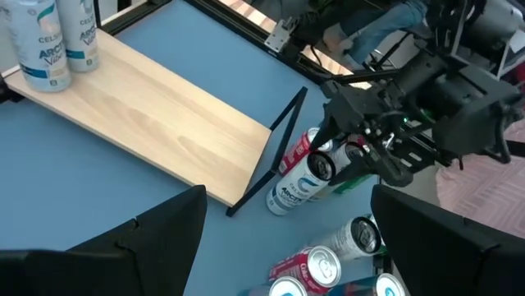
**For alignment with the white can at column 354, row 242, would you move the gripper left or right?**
Looks like right.

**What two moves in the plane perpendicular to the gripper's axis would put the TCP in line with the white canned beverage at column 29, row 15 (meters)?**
Go 0.286 m to the left and 0.099 m up.

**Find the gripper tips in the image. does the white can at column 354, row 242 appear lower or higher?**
The white can at column 354, row 242 is lower in the image.

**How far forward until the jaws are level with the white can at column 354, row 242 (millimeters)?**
Roughly 216 mm.

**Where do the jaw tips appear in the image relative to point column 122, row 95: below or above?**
In the image, the jaw tips are below point column 122, row 95.

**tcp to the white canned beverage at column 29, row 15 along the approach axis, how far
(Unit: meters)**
Close to 0.246 m.

